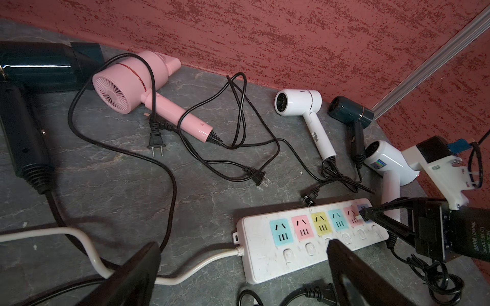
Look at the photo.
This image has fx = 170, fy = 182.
Query: First claim: the power strip is closer to the camera than the white blow dryer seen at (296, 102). Second claim: the white blow dryer is closer to the camera than the power strip. Which should be rejected, the second claim or the first claim?
Result: the second claim
Query: To close the horizontal gap between the white blow dryer and the gripper by moving only the gripper, should it be shifted right or left?
Result: right
